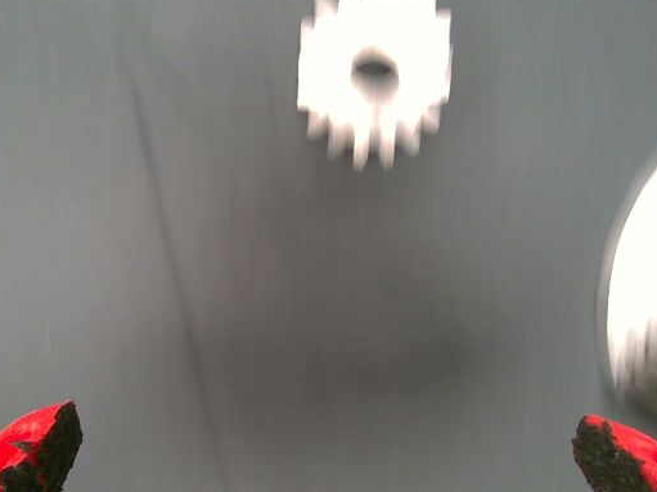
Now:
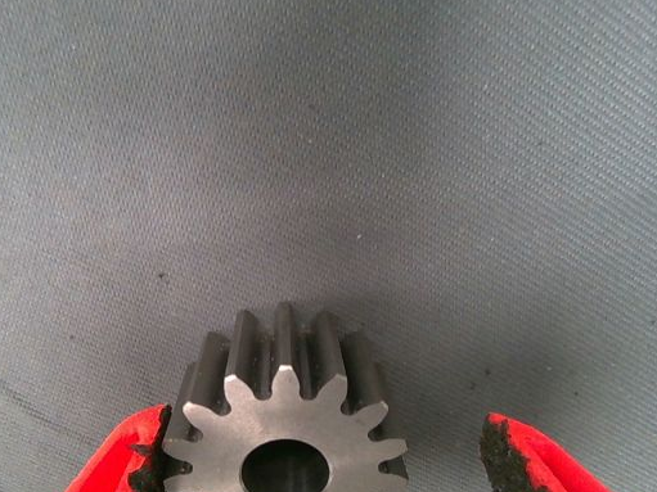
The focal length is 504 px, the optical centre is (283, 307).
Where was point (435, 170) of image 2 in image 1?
out of view
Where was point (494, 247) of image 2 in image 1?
out of view
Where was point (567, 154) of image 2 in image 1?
out of view
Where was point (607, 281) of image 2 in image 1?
out of view
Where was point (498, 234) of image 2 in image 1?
out of view
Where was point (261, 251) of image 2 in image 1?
out of view
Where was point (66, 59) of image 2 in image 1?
out of view
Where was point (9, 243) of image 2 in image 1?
out of view
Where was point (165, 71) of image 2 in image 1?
out of view
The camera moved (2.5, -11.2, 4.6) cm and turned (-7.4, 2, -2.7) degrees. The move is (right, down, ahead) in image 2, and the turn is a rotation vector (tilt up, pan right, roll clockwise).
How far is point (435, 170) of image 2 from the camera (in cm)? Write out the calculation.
In image 1: out of view, so can't triangulate
Estimated depth ≈ 9.1 cm
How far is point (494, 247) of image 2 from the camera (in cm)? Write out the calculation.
In image 1: out of view, so can't triangulate
Estimated depth ≈ 9.7 cm
